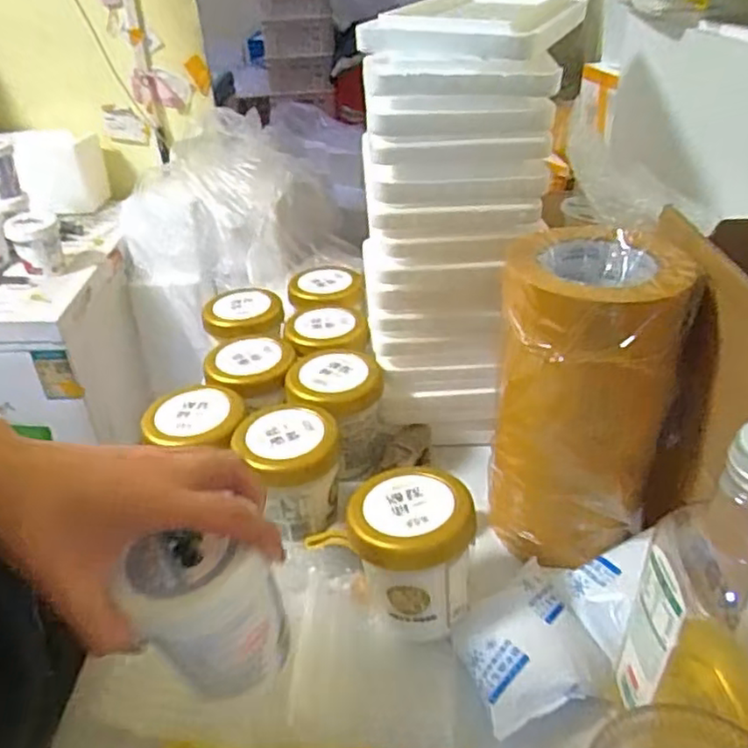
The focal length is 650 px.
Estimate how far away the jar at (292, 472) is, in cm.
56.6
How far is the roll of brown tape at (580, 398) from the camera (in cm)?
50.5
